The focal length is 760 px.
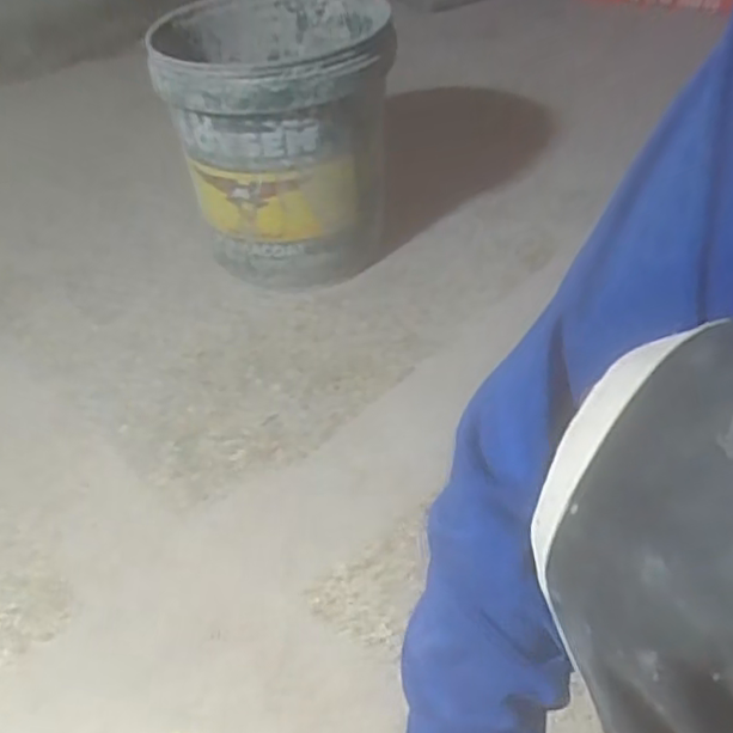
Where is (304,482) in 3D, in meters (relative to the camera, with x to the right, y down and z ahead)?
(-0.066, 0.123, 0.800)

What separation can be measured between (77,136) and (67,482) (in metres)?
0.912

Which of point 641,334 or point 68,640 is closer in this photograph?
point 641,334

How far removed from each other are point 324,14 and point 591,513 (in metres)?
0.968

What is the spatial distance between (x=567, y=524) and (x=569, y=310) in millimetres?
116

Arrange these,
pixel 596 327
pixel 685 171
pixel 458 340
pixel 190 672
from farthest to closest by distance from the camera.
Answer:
1. pixel 458 340
2. pixel 190 672
3. pixel 596 327
4. pixel 685 171

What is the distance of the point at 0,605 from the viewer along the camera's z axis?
27.75 inches

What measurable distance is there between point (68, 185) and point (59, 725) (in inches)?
41.58

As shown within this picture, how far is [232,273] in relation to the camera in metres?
1.074

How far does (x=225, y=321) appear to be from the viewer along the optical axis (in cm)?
102.1

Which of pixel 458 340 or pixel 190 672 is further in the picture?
pixel 458 340

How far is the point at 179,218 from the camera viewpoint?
121.5 cm

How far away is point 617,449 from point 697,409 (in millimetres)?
25

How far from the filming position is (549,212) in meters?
1.230

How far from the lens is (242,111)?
2.818ft

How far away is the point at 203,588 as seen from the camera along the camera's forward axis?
0.711 m

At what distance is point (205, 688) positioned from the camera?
24.88 inches

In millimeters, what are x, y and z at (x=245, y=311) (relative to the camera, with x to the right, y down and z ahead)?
(-165, -75, 1034)

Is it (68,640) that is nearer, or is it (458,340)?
(68,640)

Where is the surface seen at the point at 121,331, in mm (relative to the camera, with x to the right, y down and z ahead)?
(-338, -48, 1036)

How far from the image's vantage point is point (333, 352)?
97.5 cm

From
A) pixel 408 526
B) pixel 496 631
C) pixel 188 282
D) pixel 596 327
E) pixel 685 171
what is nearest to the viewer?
pixel 685 171

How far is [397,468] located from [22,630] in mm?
401
